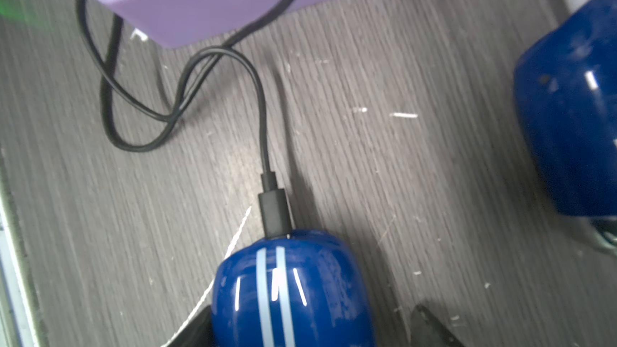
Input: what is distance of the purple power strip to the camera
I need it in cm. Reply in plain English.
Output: By my estimate, the purple power strip is 8.5 cm from the camera.
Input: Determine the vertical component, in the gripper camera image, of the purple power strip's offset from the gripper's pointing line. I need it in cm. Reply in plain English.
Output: Looking through the wrist camera, the vertical separation between the gripper's forward line and the purple power strip is 10.2 cm up.
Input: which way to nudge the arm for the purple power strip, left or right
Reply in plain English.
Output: To reach the purple power strip, the hand has to go left.
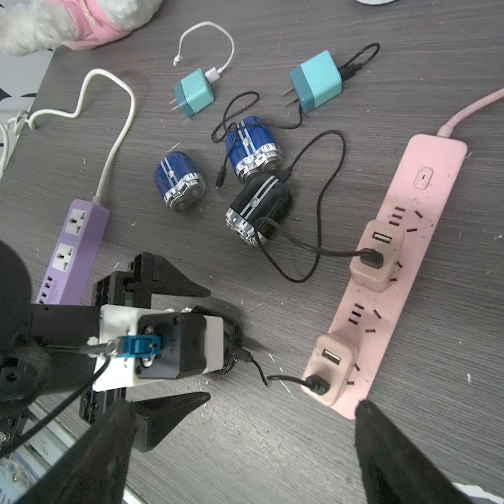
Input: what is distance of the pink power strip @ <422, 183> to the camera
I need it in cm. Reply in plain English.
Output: By my estimate, the pink power strip @ <422, 183> is 24.1 cm from the camera.
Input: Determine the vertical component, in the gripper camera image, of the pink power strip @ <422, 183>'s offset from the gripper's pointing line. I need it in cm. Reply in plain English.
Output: Looking through the wrist camera, the vertical separation between the gripper's forward line and the pink power strip @ <422, 183> is 2.6 cm up.
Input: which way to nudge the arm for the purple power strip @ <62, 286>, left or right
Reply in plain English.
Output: To reach the purple power strip @ <62, 286>, the hand has to go left.
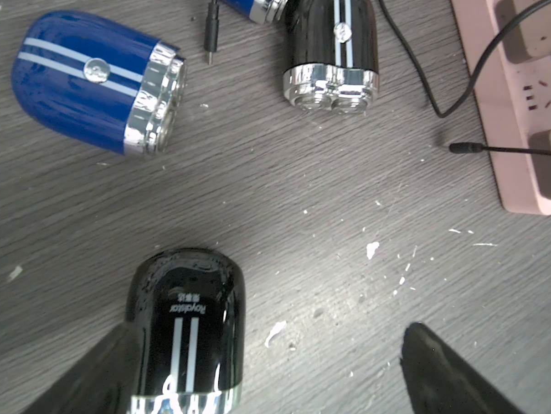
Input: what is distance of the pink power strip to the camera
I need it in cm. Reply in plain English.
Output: By my estimate, the pink power strip is 20.3 cm from the camera.
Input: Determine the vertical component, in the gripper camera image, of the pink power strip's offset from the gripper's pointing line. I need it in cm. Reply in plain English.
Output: Looking through the wrist camera, the vertical separation between the gripper's forward line and the pink power strip is 3.7 cm up.
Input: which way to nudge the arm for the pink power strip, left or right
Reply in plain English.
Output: To reach the pink power strip, the hand has to go right.
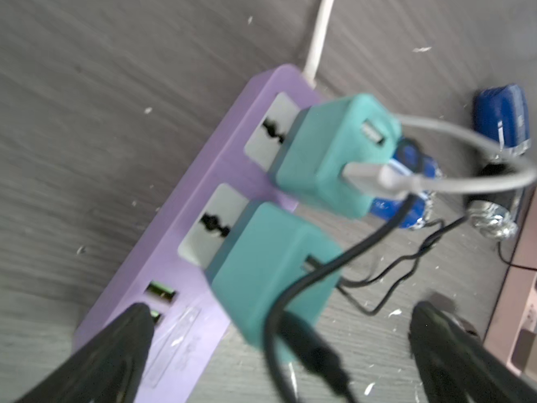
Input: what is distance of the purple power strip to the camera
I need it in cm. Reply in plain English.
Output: By my estimate, the purple power strip is 11.4 cm from the camera.
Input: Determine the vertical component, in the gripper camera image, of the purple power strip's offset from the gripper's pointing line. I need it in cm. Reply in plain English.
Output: Looking through the wrist camera, the vertical separation between the gripper's forward line and the purple power strip is 2.1 cm down.
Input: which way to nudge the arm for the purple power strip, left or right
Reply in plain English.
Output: To reach the purple power strip, the hand has to go left.
